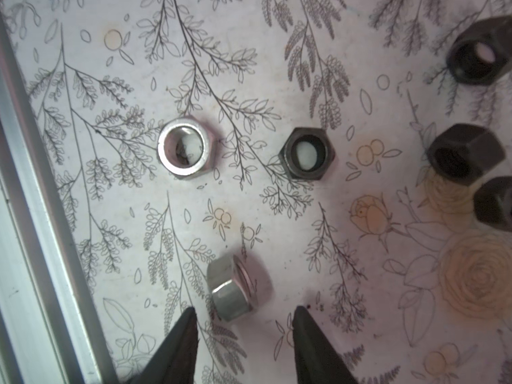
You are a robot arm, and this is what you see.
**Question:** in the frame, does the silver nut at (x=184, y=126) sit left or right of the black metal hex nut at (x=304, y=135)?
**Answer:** Left.

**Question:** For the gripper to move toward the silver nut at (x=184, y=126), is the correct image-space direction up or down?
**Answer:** Up.

